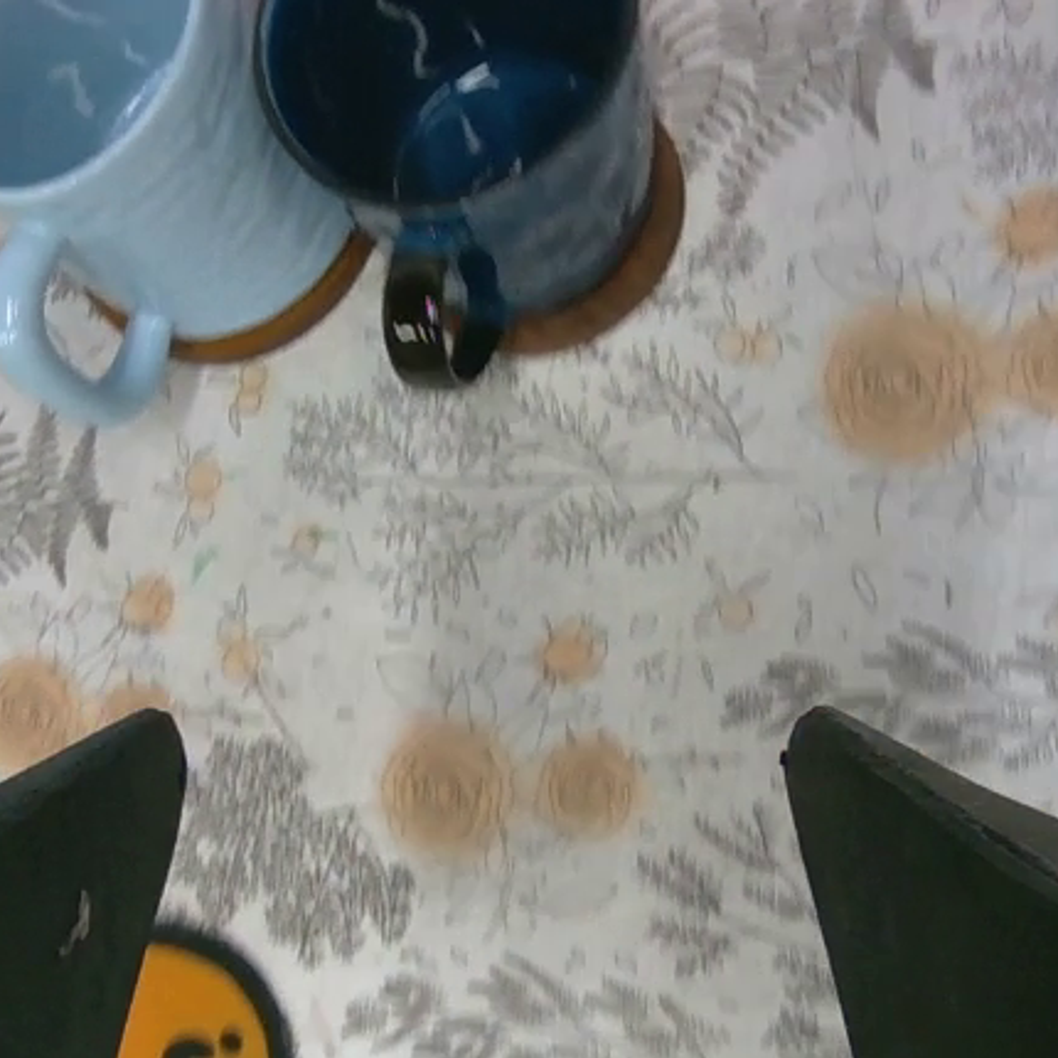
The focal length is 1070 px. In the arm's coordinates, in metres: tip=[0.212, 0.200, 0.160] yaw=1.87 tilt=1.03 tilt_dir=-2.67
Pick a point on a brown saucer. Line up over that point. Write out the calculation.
Brown saucer: at (222, 350)
Spot straight below the gripper: (645, 739)
Gap right in the image ~ -0.130 m
Gap up in the image ~ 0.123 m
Image right, in the arm's axes = (cos(yaw), sin(yaw)) = (cos(1.87), sin(1.87)) = (-0.295, 0.956)
Image up, in the arm's axes = (-sin(yaw), cos(yaw)) = (-0.956, -0.295)
Move = gap right * image right + gap up * image up = -0.130 * (-0.295, 0.956) + 0.123 * (-0.956, -0.295) = (-0.079, -0.161) m
Goal = tip + move = (0.212, 0.200) + (-0.079, -0.161) = (0.133, 0.039) m
Distance to move = sqrt((-0.079)**2 + (-0.161)**2) = 0.179 m
Lined up to begin with (within 0.02 m)? 0.179 >= 0.02, so no
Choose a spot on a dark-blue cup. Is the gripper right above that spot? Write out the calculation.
Dark-blue cup: at (461, 109)
Spot straight below the gripper: (645, 739)
Gap right in the image ~ -0.045 m
Gap up in the image ~ 0.182 m
Image right, in the arm's axes = (cos(yaw), sin(yaw)) = (cos(1.87), sin(1.87)) = (-0.295, 0.956)
Image up, in the arm's axes = (-sin(yaw), cos(yaw)) = (-0.956, -0.295)
Move = gap right * image right + gap up * image up = -0.045 * (-0.295, 0.956) + 0.182 * (-0.956, -0.295) = (-0.161, -0.097) m
Goal = tip + move = (0.212, 0.200) + (-0.161, -0.097) = (0.051, 0.103) m
Distance to move = sqrt((-0.161)**2 + (-0.097)**2) = 0.188 m
Lined up (within 0.02 m)? 0.188 >= 0.02, so no
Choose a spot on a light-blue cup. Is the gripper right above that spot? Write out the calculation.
Light-blue cup: at (84, 111)
Spot straight below the gripper: (645, 739)
Gap right in the image ~ -0.162 m
Gap up in the image ~ 0.192 m
Image right, in the arm's axes = (cos(yaw), sin(yaw)) = (cos(1.87), sin(1.87)) = (-0.295, 0.956)
Image up, in the arm's axes = (-sin(yaw), cos(yaw)) = (-0.956, -0.295)
Move = gap right * image right + gap up * image up = -0.162 * (-0.295, 0.956) + 0.192 * (-0.956, -0.295) = (-0.136, -0.212) m
Goal = tip + move = (0.212, 0.200) + (-0.136, -0.212) = (0.076, -0.012) m
Distance to move = sqrt((-0.136)**2 + (-0.212)**2) = 0.252 m
Lined up (within 0.02 m)? 0.252 >= 0.02, so no
